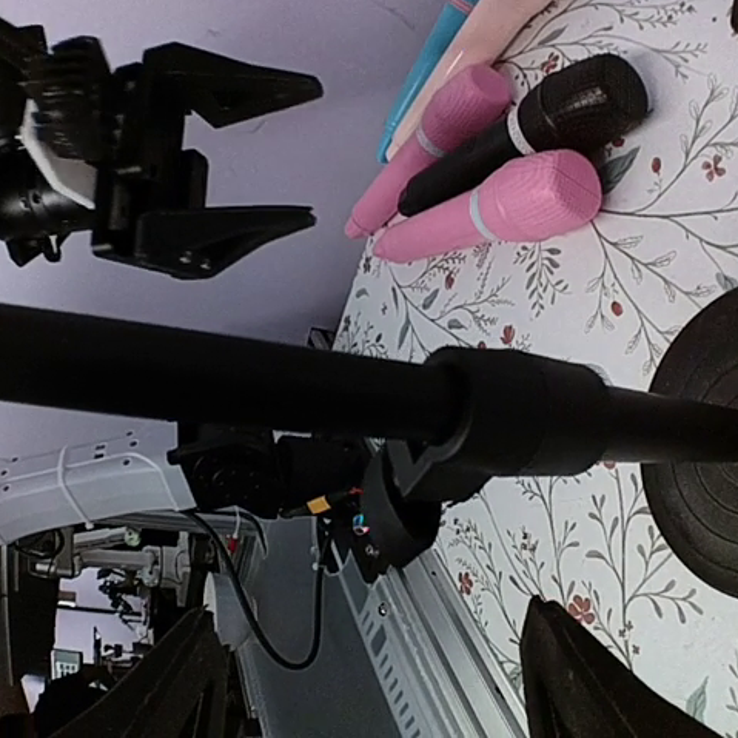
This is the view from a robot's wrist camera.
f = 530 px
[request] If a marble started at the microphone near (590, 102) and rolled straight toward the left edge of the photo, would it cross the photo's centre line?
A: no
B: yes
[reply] B
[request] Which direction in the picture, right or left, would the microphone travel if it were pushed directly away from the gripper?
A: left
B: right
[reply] B
